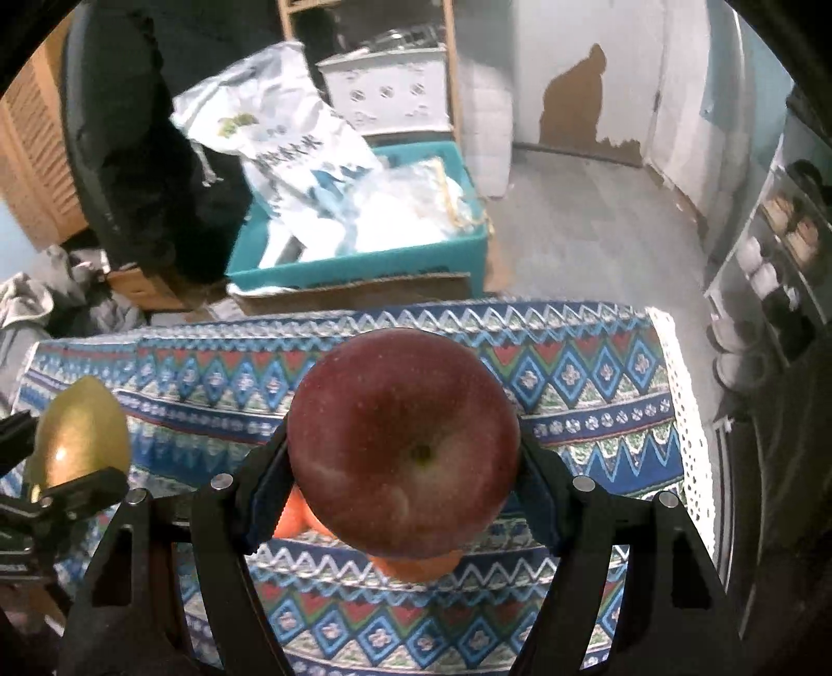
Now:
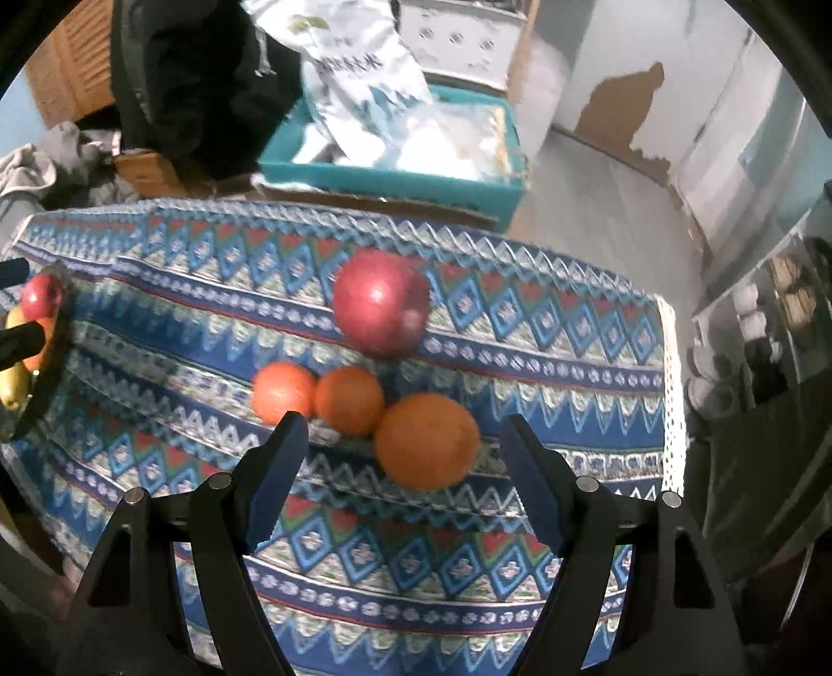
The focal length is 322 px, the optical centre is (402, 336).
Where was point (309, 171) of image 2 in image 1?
[275, 274]
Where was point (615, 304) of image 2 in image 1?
[603, 337]
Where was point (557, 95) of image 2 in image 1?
[509, 113]
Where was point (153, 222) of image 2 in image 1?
[141, 353]
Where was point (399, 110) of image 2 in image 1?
[348, 186]
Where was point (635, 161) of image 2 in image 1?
[605, 152]
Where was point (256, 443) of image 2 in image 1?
[268, 552]
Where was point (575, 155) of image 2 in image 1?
[546, 166]
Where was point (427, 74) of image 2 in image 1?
[369, 137]
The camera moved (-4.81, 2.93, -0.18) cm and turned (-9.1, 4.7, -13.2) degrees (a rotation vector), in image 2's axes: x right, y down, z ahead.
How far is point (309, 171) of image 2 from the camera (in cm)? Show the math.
Same point in image 1: (275, 274)
Lens distortion: too large to triangulate
Depth by eye ~ 35.2 cm
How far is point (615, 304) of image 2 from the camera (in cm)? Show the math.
Same point in image 1: (603, 337)
Lens distortion: too large to triangulate
Depth by eye ~ 25.0 cm
